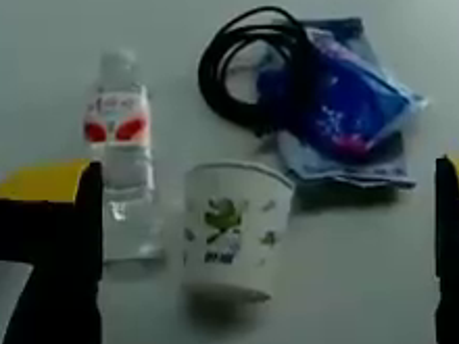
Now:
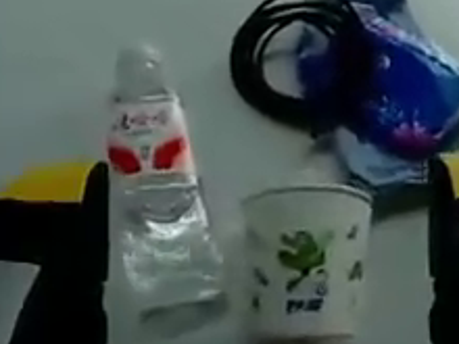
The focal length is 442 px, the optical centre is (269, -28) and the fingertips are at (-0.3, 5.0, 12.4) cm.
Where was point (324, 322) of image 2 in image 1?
[236, 275]
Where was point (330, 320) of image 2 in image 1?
[242, 274]
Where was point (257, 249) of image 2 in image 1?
[190, 213]
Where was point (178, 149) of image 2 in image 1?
[138, 127]
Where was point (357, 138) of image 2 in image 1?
[299, 142]
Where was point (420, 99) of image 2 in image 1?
[361, 112]
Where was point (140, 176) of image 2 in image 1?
[104, 145]
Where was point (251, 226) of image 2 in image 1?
[188, 196]
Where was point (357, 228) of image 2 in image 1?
[274, 203]
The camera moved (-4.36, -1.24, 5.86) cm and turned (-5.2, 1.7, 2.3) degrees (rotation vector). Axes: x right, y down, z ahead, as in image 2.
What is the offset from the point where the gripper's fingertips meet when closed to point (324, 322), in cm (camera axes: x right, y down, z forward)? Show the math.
In image 1: (236, 275)
Lens distortion: too large to triangulate
Depth by eye ≈ 15.3 cm
Right of the camera ≈ 2.5 cm
Down from the camera ≈ 15.9 cm
From the fingertips = (right, down, depth) − fingertips = (2.5, 15.9, 15.3) − (-0.3, 5.0, 12.4) = (2.8, 10.9, 2.9) cm
Between the fingers? no
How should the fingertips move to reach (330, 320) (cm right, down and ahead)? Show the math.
In image 1: (242, 274)
Lens distortion: too large to triangulate
Depth by eye ≈ 15.4 cm
Right of the camera ≈ 2.8 cm
Down from the camera ≈ 15.9 cm
From the fingertips = (right, down, depth) − fingertips = (2.8, 15.9, 15.4) − (-0.3, 5.0, 12.4) = (3.1, 10.9, 3.0) cm
Between the fingers? no
